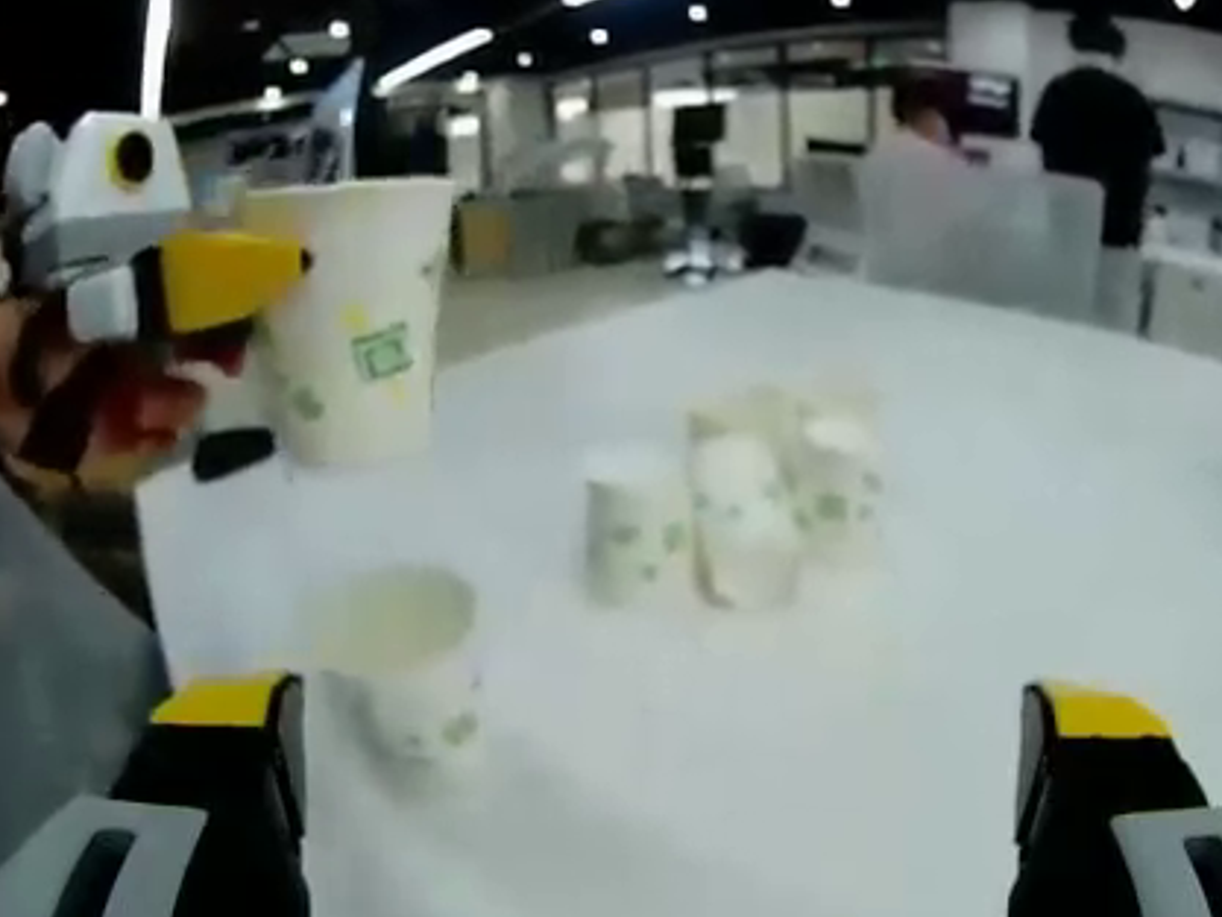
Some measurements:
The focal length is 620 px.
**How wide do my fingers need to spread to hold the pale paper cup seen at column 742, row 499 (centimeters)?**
About 5.2 centimeters

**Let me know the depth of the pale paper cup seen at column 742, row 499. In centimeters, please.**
About 33.8 centimeters

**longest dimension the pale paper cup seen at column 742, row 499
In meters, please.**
About 0.104 meters

